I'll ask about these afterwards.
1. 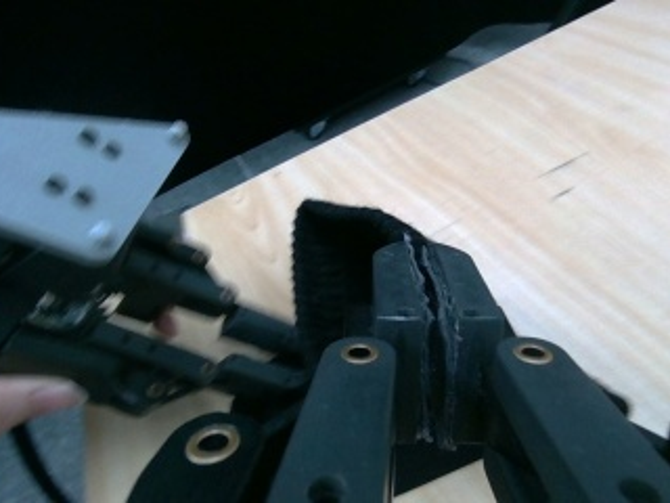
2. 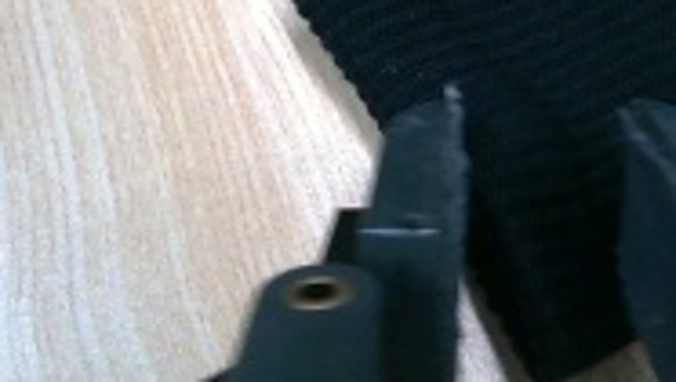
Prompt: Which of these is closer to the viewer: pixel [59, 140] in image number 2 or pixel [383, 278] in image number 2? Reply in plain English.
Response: Comparing how far pixel [59, 140] in image number 2 and pixel [383, 278] in image number 2 are from the camera, the nearer is pixel [383, 278] in image number 2.

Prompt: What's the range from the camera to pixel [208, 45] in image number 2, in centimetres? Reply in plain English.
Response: The estimated depth of pixel [208, 45] in image number 2 from the camera is 13.5 cm.

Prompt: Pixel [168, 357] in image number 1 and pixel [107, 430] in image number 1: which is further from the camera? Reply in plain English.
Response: Measured from the camera, the farther of pixel [168, 357] in image number 1 and pixel [107, 430] in image number 1 is pixel [107, 430] in image number 1.

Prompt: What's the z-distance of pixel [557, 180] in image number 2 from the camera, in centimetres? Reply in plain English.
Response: Pixel [557, 180] in image number 2 has a depth from the camera of 9.1 cm.

